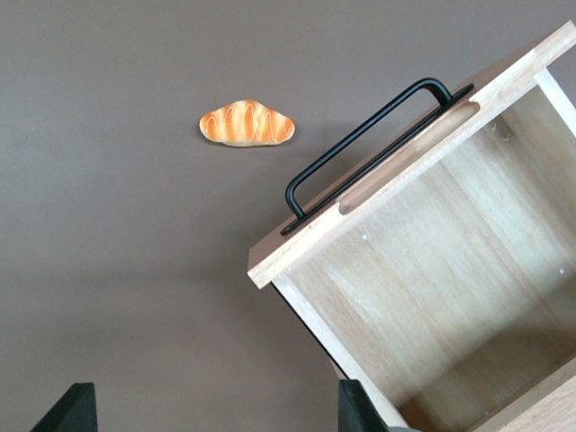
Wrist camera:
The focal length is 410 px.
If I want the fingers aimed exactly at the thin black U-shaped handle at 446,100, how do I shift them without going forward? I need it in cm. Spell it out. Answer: Right nineteen centimetres / up fourteen centimetres.
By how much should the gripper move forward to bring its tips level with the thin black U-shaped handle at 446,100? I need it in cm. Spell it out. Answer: Twenty-one centimetres.
